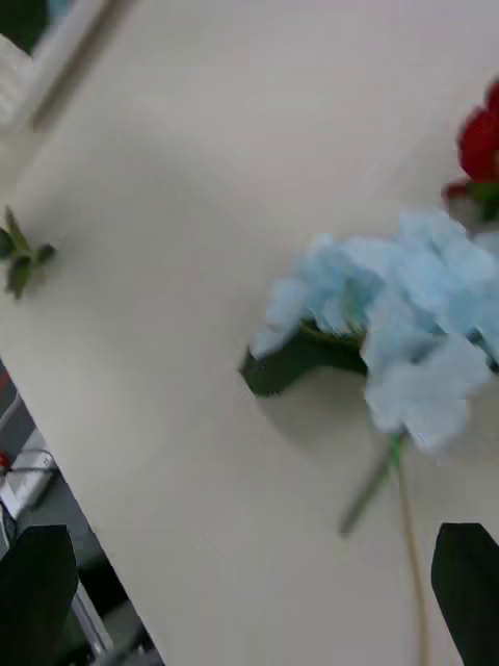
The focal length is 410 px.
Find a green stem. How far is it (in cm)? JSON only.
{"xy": [392, 456], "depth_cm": 27.9}
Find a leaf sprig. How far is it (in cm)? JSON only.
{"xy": [23, 262], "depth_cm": 49.8}
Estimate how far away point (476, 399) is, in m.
0.261
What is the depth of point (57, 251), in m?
0.473
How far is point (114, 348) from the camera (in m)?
0.410
